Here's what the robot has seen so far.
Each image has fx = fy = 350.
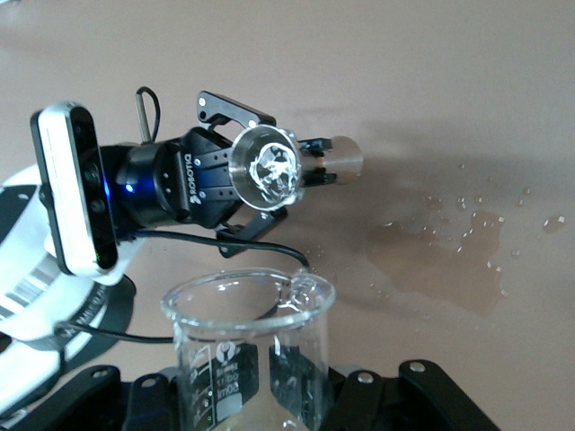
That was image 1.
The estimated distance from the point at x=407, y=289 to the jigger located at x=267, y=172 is 10.7 in.
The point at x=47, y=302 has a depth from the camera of 9.4 in.
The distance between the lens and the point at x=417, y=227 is 15.2 in.
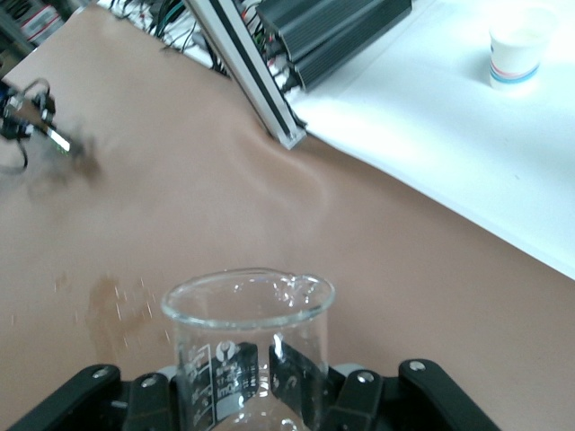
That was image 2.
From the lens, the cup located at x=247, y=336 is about 4.2 in away.
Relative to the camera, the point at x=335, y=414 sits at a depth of 3.9 in.
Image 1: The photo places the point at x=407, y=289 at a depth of 15.9 in.
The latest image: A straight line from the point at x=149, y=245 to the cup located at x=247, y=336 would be 20.4 in long.
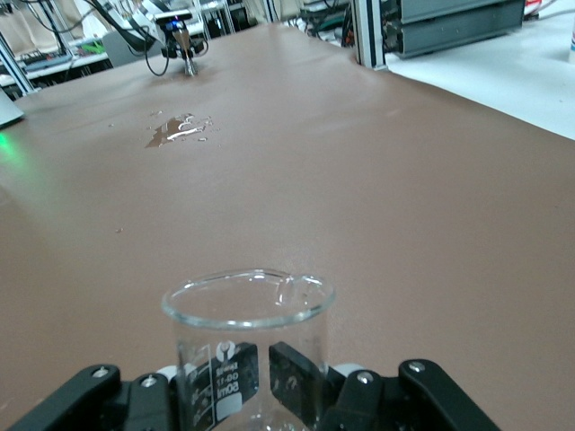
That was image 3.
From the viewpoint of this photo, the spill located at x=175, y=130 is 25.4 in away.
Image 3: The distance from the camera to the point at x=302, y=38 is 44.9 in.
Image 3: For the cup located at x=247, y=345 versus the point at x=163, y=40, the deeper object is the point at x=163, y=40.
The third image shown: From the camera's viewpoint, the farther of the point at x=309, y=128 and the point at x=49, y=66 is the point at x=49, y=66.
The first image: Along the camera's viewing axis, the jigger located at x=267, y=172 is 8.1 in out.
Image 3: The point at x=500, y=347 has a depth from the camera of 7.8 in.
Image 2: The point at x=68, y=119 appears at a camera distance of 35.1 in.
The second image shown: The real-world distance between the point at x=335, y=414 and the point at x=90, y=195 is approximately 29.1 in.
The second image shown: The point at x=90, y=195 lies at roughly 27.6 in from the camera.
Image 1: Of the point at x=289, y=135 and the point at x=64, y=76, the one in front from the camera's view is the point at x=289, y=135.
